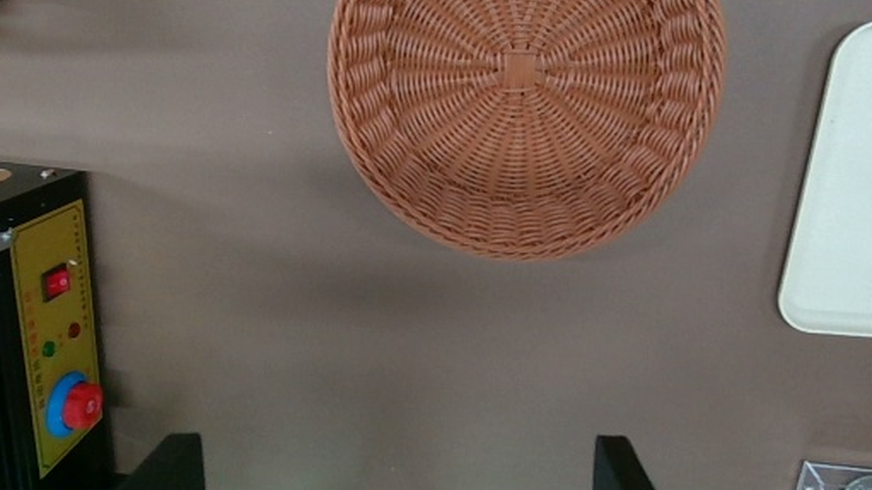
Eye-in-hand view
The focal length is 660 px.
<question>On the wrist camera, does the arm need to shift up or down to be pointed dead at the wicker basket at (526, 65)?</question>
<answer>up</answer>
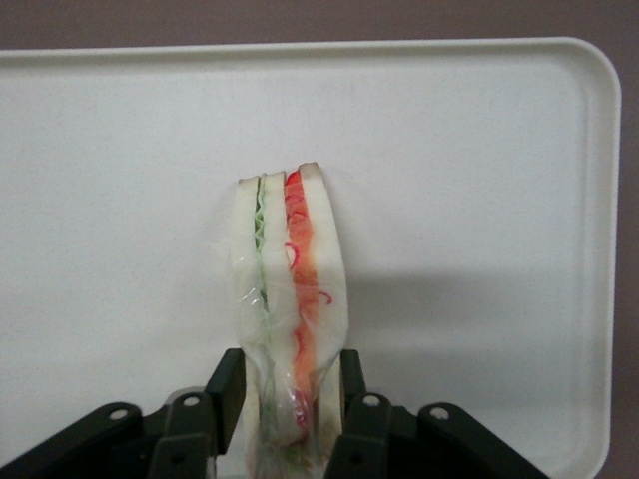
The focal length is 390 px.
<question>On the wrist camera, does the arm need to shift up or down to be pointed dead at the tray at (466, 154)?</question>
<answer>up</answer>
